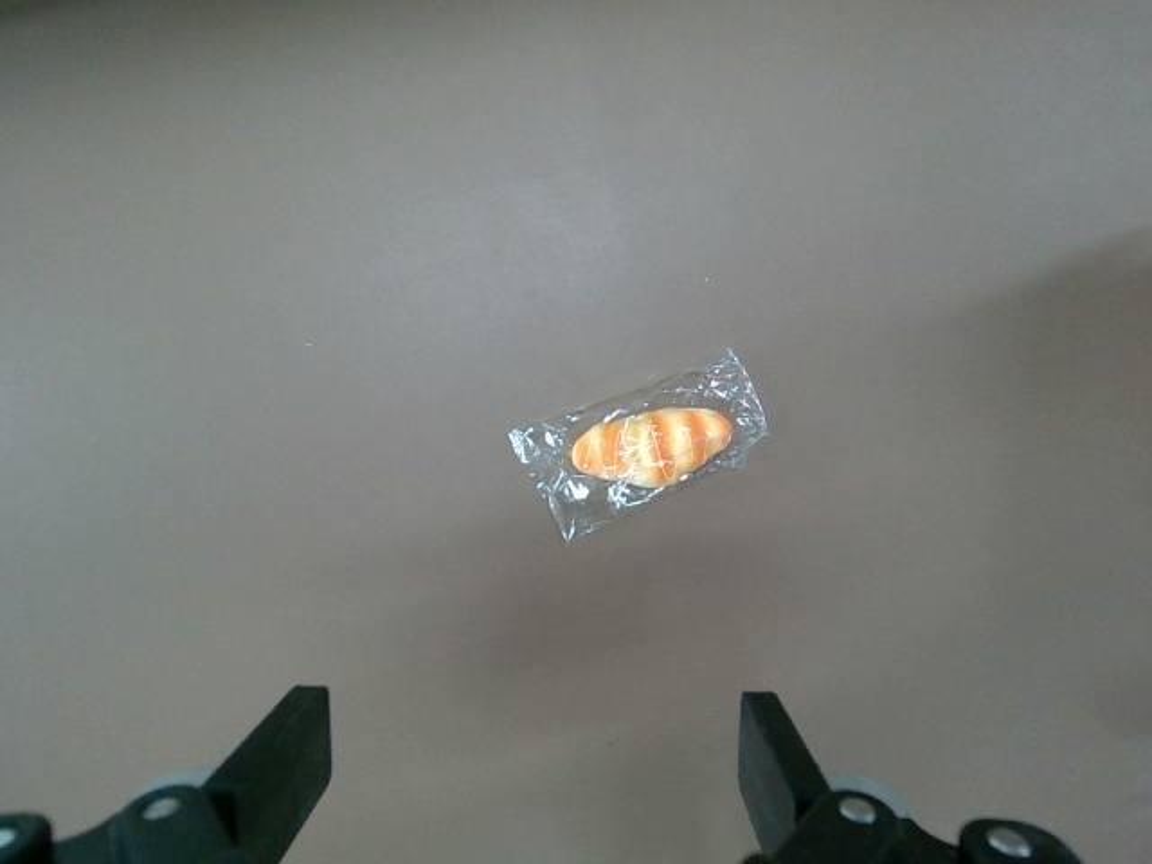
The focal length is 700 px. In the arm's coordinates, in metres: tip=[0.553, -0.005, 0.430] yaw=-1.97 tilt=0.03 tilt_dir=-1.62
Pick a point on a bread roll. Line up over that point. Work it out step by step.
Bread roll: pixel (647, 445)
Going straight down, the gripper lands at: (547, 423)
Gap right in the picture ≈ 0.084 m
Gap up in the picture ≈ -0.019 m
Picture right, in the arm's axes = (cos(yaw), sin(yaw)) = (cos(-1.97), sin(-1.97)) = (-0.389, -0.921)
Picture up, in the arm's axes = (-sin(yaw), cos(yaw)) = (0.921, -0.389)
Move = gap right · picture right + gap up · picture up = 0.084 · (-0.389, -0.921) + (-0.019) · (0.921, -0.389) = (-0.050, -0.070) m
Goal = tip + move = (0.553, -0.005) + (-0.050, -0.070) = (0.503, -0.075) m
Length of the move = √((-0.050)² + (-0.070)²) = 0.086 m
Lined up to begin with (within 0.02 m)? 0.086 ≥ 0.02, so no
